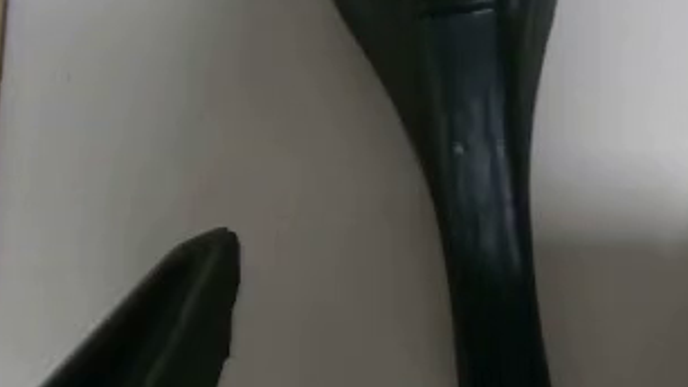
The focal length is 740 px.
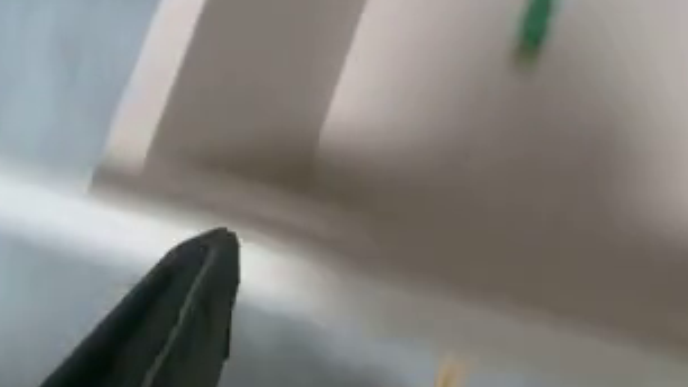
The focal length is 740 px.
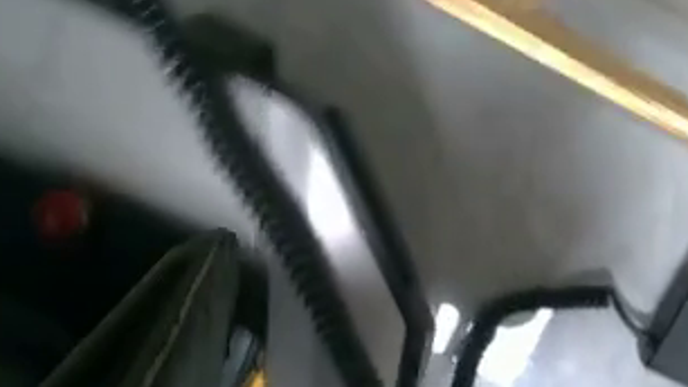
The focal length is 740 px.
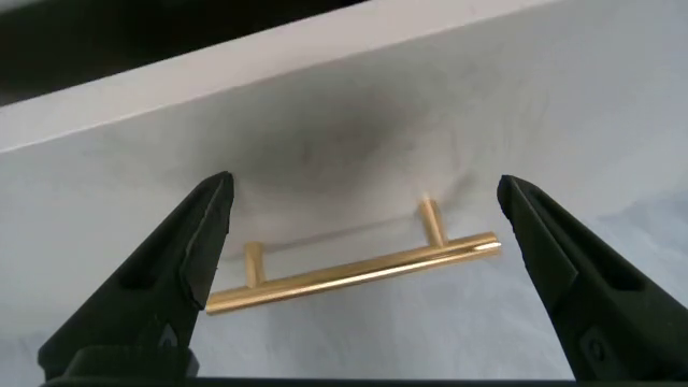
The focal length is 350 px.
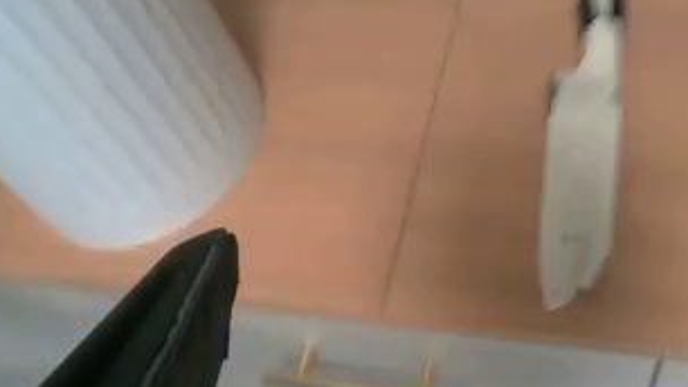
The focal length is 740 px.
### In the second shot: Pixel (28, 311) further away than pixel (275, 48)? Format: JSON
{"answer": true}

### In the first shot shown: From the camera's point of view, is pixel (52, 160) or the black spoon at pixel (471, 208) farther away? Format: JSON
{"answer": "pixel (52, 160)"}

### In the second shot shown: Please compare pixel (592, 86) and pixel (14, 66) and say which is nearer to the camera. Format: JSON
{"answer": "pixel (592, 86)"}

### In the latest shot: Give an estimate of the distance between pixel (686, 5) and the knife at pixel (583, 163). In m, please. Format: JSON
{"answer_m": 0.143}

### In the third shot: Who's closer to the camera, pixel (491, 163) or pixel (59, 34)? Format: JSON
{"answer": "pixel (59, 34)"}

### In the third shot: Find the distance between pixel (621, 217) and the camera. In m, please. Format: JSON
{"answer_m": 0.645}

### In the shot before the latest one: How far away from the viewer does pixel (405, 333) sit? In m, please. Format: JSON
{"answer_m": 0.591}

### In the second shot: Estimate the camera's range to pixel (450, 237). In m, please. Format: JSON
{"answer_m": 0.389}

